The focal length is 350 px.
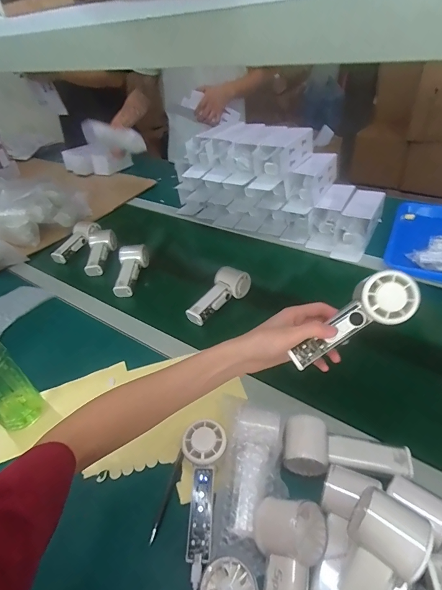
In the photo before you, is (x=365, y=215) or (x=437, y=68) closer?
(x=365, y=215)

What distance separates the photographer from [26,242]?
99.1 cm

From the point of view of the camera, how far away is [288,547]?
34.5 centimetres

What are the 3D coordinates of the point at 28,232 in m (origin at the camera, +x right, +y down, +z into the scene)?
(-0.549, -0.178, 0.995)

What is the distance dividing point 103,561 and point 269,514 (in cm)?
20.1

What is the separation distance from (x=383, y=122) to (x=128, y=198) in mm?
1995

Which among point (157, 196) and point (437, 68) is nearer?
point (157, 196)

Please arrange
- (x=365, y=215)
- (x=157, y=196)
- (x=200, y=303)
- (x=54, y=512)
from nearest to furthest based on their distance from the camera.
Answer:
(x=54, y=512) → (x=200, y=303) → (x=365, y=215) → (x=157, y=196)

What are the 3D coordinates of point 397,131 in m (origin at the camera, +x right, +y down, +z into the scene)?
(1.154, -1.069, 2.284)

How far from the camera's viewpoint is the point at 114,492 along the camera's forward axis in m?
0.464

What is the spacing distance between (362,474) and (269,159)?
0.705m

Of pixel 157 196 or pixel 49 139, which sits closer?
pixel 157 196

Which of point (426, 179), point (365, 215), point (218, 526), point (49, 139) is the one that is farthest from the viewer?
point (426, 179)

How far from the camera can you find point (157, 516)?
431 mm

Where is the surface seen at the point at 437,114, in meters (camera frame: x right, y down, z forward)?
(1.337, -1.111, 2.154)

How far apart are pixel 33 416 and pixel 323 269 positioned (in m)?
0.790

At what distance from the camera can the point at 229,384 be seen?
0.525 meters

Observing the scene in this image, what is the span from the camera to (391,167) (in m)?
2.404

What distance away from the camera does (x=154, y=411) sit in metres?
0.404

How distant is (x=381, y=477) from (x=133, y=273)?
0.629 m

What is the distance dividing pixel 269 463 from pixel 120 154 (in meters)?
1.088

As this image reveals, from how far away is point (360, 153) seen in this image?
2.482 m

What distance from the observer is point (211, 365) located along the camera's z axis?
40.5 cm
